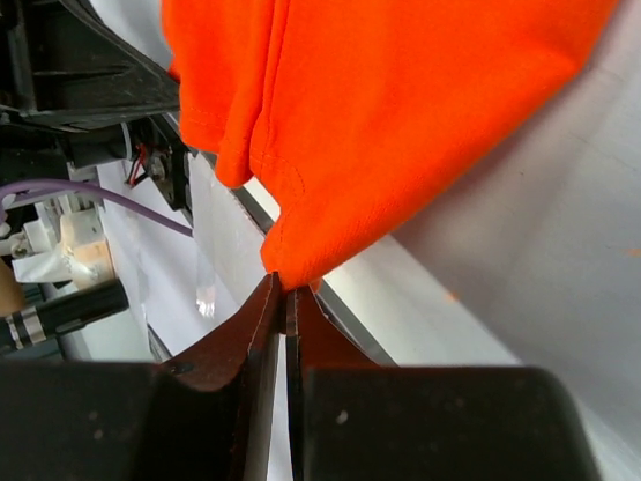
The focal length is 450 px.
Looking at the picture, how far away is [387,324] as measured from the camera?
0.188 m

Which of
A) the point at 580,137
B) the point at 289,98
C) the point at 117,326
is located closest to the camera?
the point at 580,137

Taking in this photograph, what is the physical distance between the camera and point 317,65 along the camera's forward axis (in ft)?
0.529

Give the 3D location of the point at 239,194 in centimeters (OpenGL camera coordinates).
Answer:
(-4.9, 2.7, -27.0)

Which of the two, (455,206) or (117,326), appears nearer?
(455,206)

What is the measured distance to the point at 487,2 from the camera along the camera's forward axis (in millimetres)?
107

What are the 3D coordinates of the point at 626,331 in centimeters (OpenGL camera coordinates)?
(7.3, -2.2, -10.9)

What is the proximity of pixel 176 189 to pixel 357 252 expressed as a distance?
25.8 centimetres

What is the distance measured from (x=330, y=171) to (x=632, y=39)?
3.91 inches

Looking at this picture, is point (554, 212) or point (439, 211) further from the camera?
point (439, 211)

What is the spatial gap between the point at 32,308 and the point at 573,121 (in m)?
0.906

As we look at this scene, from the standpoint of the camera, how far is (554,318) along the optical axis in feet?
0.406

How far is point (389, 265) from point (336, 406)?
0.144 meters

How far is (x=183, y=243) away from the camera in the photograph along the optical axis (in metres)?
0.442

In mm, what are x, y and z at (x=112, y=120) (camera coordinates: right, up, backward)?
(-127, 73, -270)

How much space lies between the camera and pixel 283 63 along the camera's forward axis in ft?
0.557

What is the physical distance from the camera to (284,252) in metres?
0.143

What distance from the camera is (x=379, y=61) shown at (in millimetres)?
138

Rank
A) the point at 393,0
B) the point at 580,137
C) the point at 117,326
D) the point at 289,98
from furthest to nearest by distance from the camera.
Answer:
the point at 117,326 > the point at 289,98 > the point at 393,0 > the point at 580,137

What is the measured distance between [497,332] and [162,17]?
217mm

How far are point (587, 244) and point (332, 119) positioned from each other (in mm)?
93

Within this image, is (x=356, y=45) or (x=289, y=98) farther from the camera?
(x=289, y=98)

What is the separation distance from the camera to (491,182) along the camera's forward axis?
12.6cm
